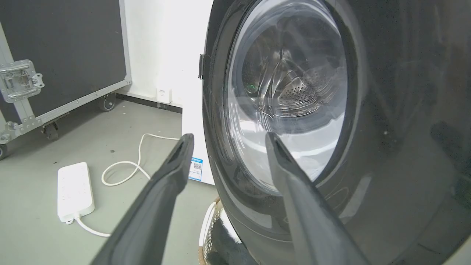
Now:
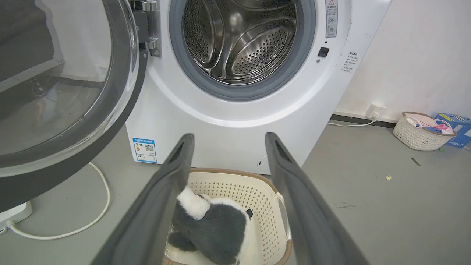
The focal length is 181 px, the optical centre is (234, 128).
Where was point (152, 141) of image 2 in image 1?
[201, 160]
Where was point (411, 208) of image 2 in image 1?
out of view
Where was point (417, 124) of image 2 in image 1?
out of view
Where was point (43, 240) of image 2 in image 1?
[101, 237]
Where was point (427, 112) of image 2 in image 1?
out of view
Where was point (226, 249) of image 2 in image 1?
out of view
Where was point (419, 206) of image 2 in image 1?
out of view
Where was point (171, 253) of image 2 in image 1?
out of view
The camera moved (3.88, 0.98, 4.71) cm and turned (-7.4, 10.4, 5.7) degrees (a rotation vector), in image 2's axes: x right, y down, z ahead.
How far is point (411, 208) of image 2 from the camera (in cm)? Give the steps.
Same point in image 1: out of view, so can't triangulate
Depth by eye ≈ 69.9 cm
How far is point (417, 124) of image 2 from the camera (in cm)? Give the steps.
Same point in image 1: out of view, so can't triangulate
Depth by eye ≈ 104.5 cm
